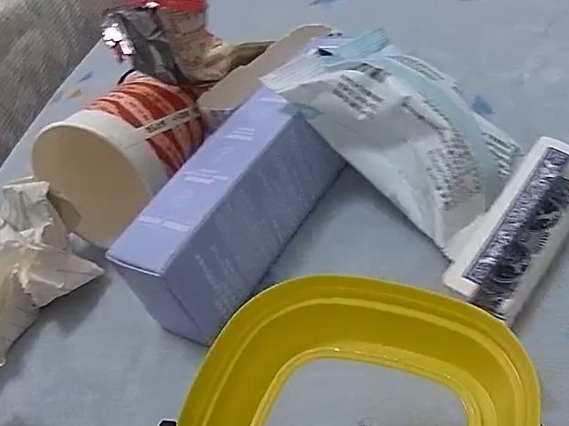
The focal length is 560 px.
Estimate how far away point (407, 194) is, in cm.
21.0
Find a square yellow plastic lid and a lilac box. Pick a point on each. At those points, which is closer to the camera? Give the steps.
Square yellow plastic lid: pixel (374, 321), depth ≈ 13.0 cm
Lilac box: pixel (205, 239), depth ≈ 18.7 cm
Depths: 13.0 < 18.7
Answer: square yellow plastic lid
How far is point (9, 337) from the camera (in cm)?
22.7
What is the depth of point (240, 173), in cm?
19.5
